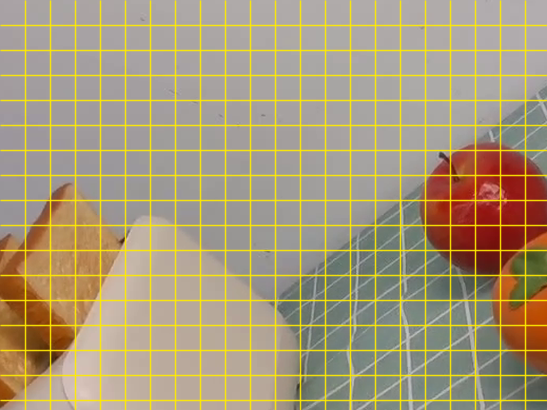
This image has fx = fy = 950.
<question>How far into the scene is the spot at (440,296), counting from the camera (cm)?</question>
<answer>64.1</answer>
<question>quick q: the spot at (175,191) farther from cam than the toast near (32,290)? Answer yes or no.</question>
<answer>yes</answer>
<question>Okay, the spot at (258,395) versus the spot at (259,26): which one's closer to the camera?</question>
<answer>spot at (258,395)</answer>
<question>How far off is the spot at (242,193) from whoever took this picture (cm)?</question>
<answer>82.9</answer>
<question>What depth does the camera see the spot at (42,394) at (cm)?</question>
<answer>50.0</answer>
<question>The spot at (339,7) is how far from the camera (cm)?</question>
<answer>74.8</answer>
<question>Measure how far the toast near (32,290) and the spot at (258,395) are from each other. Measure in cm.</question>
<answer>15.8</answer>
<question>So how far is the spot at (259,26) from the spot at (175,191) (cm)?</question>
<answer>16.4</answer>
